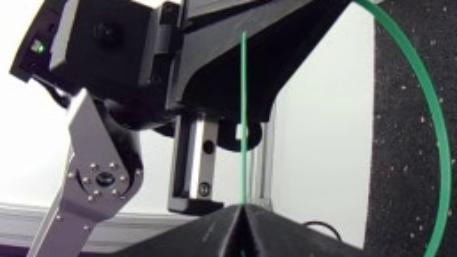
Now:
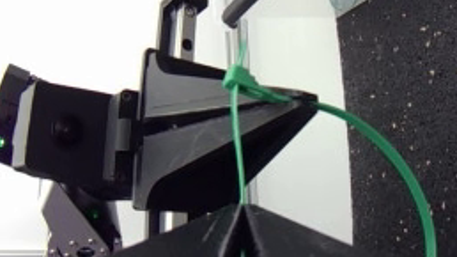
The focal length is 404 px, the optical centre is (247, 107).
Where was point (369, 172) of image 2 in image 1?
[391, 164]
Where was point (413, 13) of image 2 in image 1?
[455, 8]
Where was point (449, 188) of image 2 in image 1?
out of view
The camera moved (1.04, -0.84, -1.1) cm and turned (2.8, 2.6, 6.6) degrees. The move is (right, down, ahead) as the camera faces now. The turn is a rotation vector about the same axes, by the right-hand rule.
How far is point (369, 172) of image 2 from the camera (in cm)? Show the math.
In image 1: (391, 164)
Lens distortion: too large to triangulate
Estimated depth ~ 50.1 cm
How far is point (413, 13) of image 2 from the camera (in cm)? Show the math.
In image 1: (455, 8)
Lens distortion: too large to triangulate
Estimated depth ~ 42.4 cm
